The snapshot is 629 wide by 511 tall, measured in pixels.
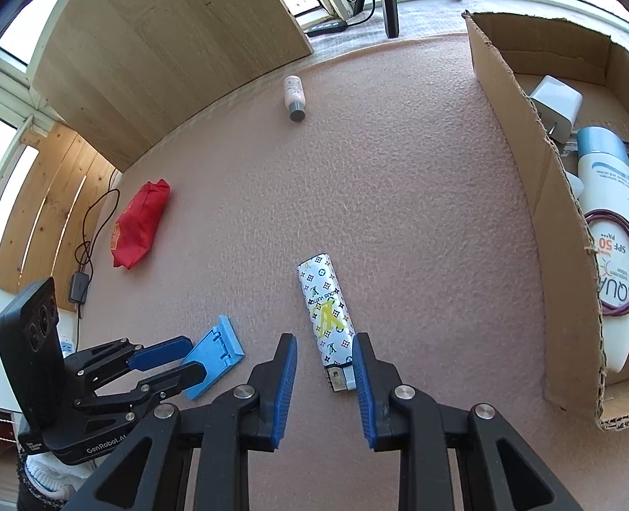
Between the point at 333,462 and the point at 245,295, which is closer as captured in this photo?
the point at 333,462

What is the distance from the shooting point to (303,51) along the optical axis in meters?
0.29

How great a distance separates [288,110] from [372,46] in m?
0.13

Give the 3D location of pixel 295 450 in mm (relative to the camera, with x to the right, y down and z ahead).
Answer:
(-14, 124, 137)

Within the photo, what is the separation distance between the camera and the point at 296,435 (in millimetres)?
141

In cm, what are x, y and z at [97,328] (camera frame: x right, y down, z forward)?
(-38.9, 12.1, 34.5)

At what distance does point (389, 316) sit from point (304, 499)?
136 mm

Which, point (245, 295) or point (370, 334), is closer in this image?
point (370, 334)

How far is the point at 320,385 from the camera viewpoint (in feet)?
0.48

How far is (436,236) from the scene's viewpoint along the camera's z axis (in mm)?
144

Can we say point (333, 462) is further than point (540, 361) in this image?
Yes

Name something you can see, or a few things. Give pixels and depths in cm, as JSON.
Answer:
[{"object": "lighter", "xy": [327, 314], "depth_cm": 14.8}]

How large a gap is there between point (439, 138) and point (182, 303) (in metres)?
0.26

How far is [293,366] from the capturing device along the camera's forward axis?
10.3cm

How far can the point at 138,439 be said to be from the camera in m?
0.05

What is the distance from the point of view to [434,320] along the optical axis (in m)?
0.13

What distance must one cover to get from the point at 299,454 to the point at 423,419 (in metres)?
0.12

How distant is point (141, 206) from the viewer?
0.27m
